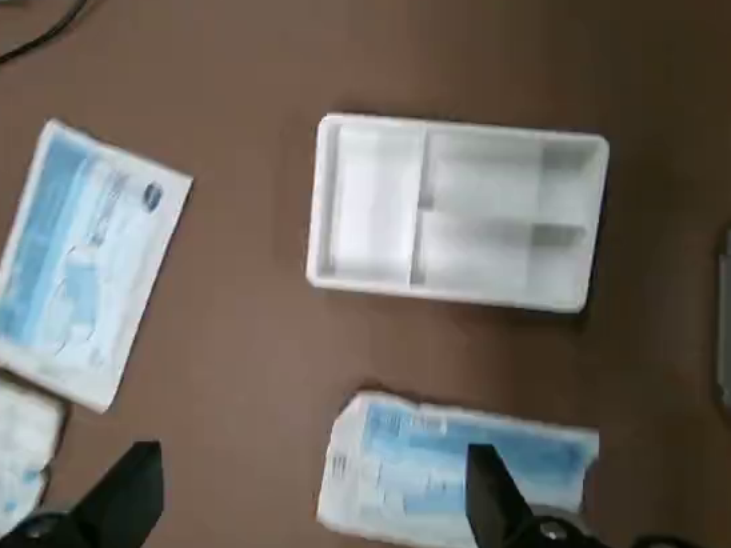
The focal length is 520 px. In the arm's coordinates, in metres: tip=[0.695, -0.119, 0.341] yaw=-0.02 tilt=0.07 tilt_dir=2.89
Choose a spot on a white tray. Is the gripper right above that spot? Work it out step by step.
White tray: pixel (432, 210)
Where the gripper would land: (367, 299)
Error right in the image: about 0.057 m
Error up in the image: about 0.082 m
Image right, in the arm's axes = (cos(yaw), sin(yaw)) = (cos(-0.02), sin(-0.02)) = (1.000, -0.020)
Image up, in the arm's axes = (-sin(yaw), cos(yaw)) = (0.020, 1.000)
Move = error right * image right + error up * image up = 0.057 * (1.000, -0.020) + 0.082 * (0.020, 1.000) = (0.059, 0.081) m
Target = tip + move = (0.695, -0.119) + (0.059, 0.081) = (0.754, -0.038) m
Distance to move = sqrt(0.059^2 + 0.081^2) = 0.100 m
Lined up (within 0.02 m)? 0.100 >= 0.02, so no
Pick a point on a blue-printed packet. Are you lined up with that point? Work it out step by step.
Blue-printed packet: pixel (98, 215)
Where the gripper would land: (367, 299)
Error right in the image: about -0.251 m
Error up in the image: about 0.078 m
Image right, in the arm's axes = (cos(yaw), sin(yaw)) = (cos(-0.02), sin(-0.02)) = (1.000, -0.020)
Image up, in the arm's axes = (-sin(yaw), cos(yaw)) = (0.020, 1.000)
Move = error right * image right + error up * image up = -0.251 * (1.000, -0.020) + 0.078 * (0.020, 1.000) = (-0.249, 0.083) m
Target = tip + move = (0.695, -0.119) + (-0.249, 0.083) = (0.446, -0.036) m
Distance to move = sqrt((-0.249)^2 + 0.083^2) = 0.262 m
Lined up (within 0.02 m)? 0.262 >= 0.02, so no
